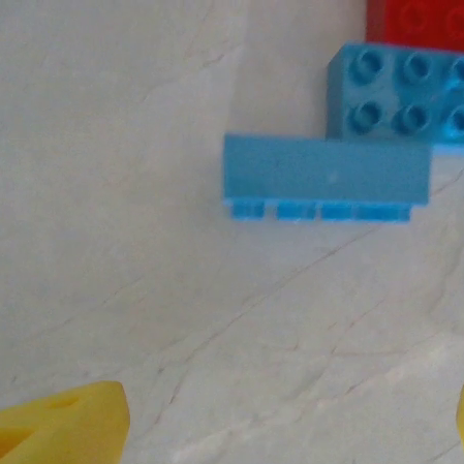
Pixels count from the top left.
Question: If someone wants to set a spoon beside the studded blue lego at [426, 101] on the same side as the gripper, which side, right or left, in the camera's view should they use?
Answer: left

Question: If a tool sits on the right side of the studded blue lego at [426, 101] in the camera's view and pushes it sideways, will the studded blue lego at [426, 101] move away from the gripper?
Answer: no

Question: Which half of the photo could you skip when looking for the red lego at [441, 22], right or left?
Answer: left

